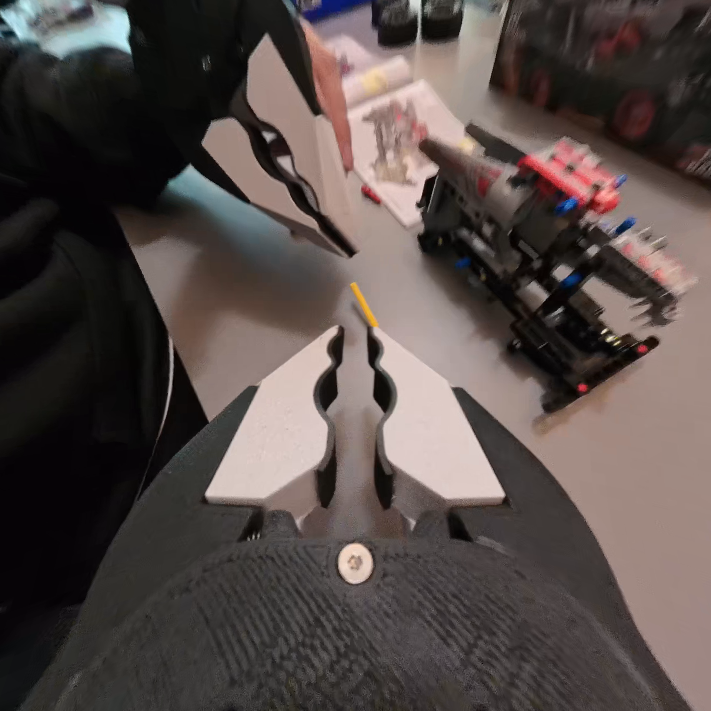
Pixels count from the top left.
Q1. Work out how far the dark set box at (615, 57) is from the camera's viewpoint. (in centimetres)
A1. 25.1 cm

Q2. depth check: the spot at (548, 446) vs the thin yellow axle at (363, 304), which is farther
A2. The thin yellow axle at (363, 304)

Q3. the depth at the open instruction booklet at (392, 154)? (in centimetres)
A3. 30.7 cm

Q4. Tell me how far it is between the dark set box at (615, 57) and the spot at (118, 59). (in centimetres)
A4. 39.8 cm

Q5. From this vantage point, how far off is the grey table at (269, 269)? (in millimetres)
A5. 256 mm

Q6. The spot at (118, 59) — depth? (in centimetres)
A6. 22.2 cm

